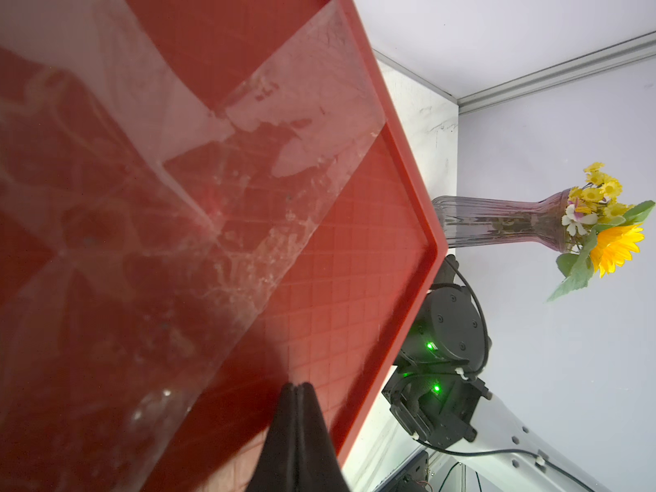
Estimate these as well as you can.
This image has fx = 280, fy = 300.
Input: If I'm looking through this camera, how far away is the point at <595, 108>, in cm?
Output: About 56.9 centimetres.
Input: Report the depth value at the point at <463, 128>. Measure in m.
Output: The camera is 0.718 metres from the point at <463, 128>.
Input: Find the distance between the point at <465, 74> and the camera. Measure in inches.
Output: Roughly 23.4 inches.
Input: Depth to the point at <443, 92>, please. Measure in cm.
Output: I'd estimate 64.6 centimetres.
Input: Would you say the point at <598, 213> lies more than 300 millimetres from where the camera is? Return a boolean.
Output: True
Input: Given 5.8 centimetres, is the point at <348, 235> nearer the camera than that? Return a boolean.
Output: False
